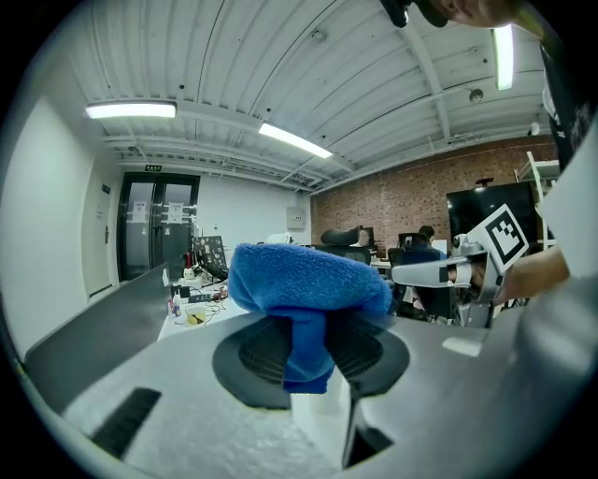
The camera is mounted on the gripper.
Checking: how far is the blue cloth seen at <307, 280> from my camera right now?
Answer: 0.08 m
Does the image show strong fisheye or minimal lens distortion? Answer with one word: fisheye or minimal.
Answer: Fisheye
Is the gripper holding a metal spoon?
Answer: No, it isn't.
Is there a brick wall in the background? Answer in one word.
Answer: Yes
